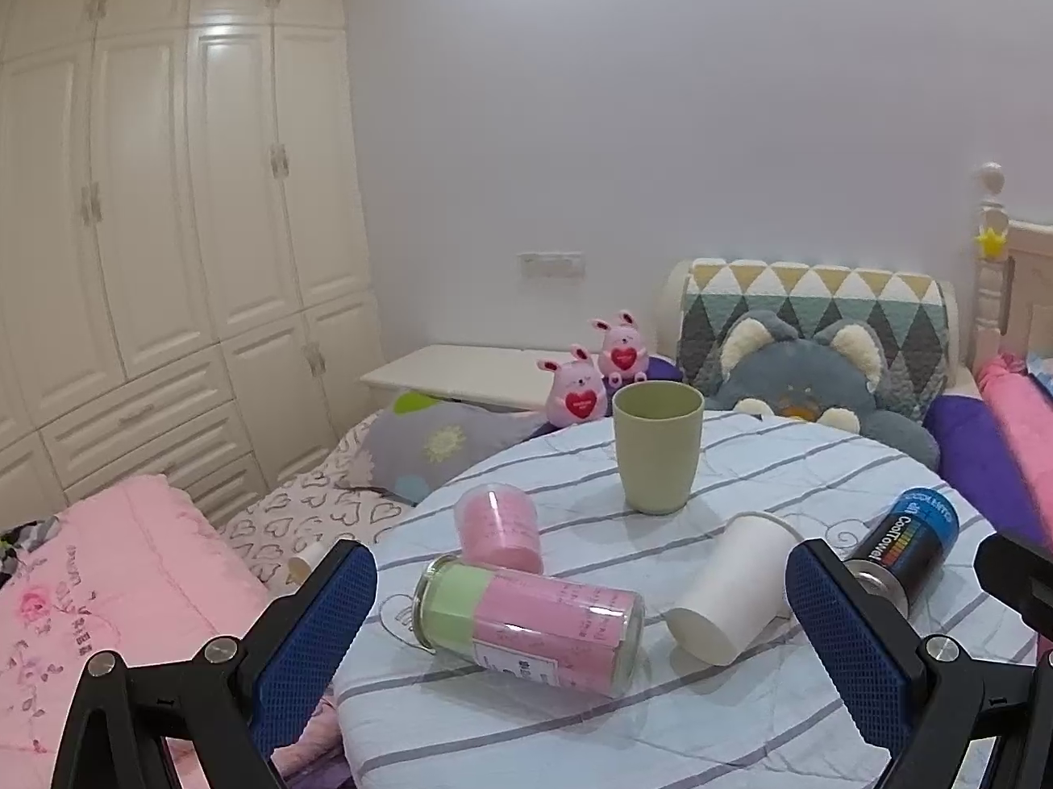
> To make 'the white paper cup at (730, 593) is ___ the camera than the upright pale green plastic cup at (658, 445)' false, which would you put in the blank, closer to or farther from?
Farther from
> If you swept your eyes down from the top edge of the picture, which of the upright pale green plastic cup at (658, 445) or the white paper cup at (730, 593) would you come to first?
The upright pale green plastic cup
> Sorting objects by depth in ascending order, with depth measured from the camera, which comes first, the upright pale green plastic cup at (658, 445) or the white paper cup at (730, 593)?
The white paper cup
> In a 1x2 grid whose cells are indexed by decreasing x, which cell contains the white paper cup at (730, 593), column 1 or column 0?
Column 0
